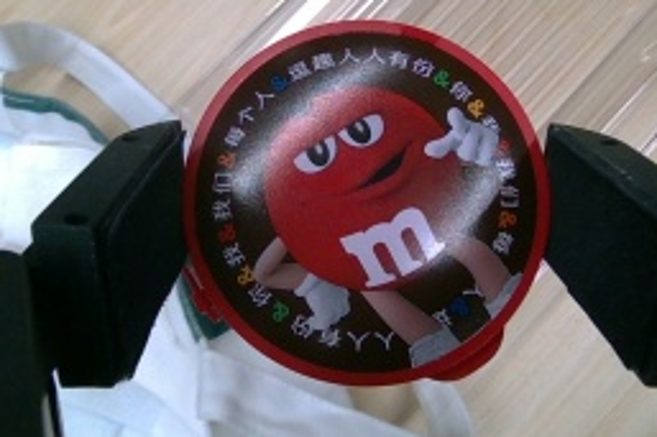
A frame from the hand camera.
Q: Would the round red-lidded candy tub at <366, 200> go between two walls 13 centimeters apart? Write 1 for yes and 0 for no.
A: 1
